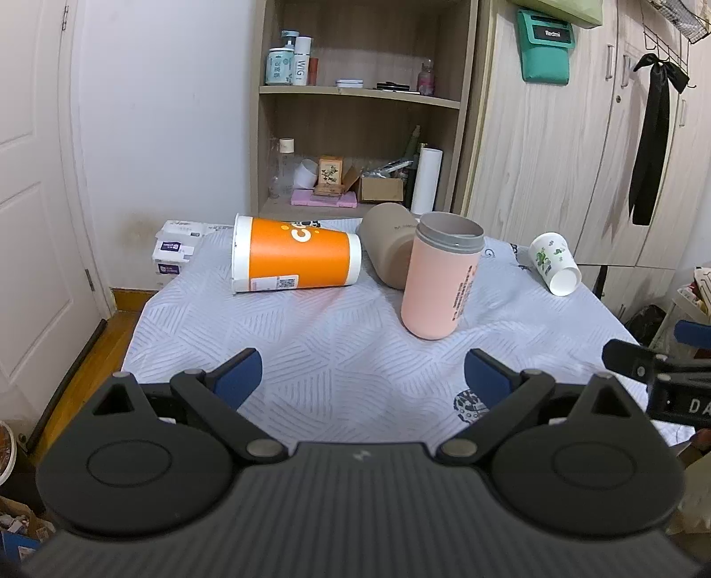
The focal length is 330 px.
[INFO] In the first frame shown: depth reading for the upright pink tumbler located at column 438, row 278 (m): 0.273
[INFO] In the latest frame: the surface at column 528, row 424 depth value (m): 0.070
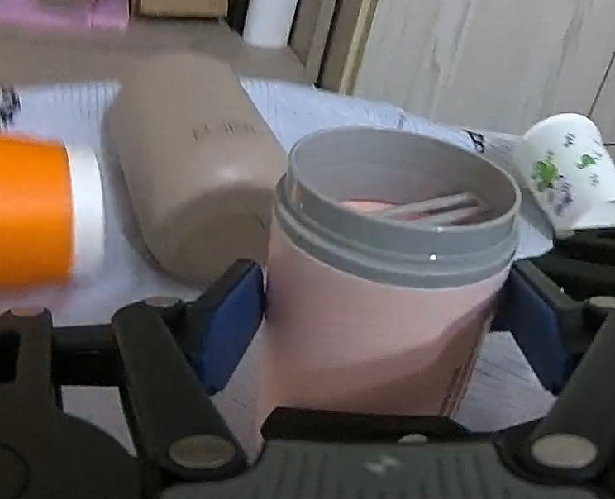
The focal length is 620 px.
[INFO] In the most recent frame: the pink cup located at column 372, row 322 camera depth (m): 0.124
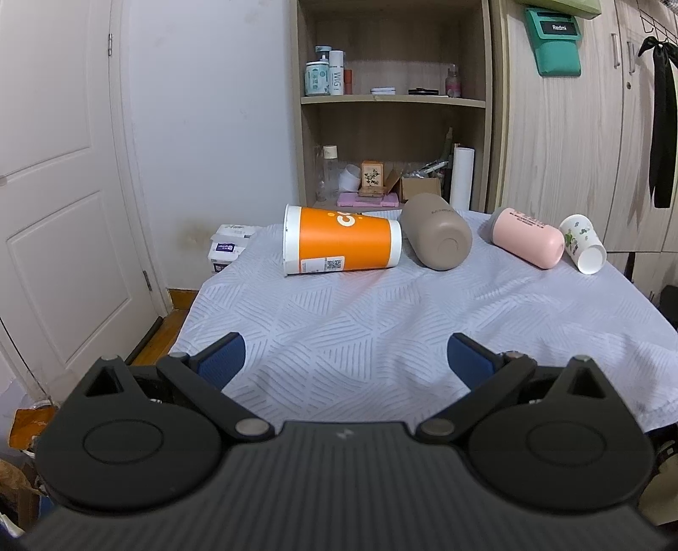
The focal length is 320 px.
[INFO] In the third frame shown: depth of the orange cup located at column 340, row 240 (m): 0.351
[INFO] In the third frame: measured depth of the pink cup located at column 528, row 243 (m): 0.380
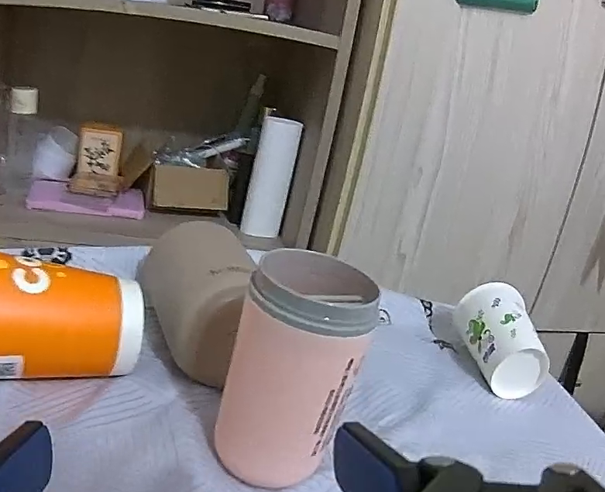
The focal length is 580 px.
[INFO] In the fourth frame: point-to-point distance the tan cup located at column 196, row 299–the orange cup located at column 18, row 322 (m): 0.102
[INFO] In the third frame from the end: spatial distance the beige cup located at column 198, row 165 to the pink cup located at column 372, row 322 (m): 0.139
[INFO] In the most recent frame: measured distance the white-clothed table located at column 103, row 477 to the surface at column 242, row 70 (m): 0.834
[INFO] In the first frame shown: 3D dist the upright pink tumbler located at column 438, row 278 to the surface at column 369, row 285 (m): 0.121
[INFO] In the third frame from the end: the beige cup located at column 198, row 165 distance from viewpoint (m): 0.242
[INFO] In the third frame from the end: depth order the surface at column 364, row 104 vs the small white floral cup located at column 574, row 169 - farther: surface at column 364, row 104
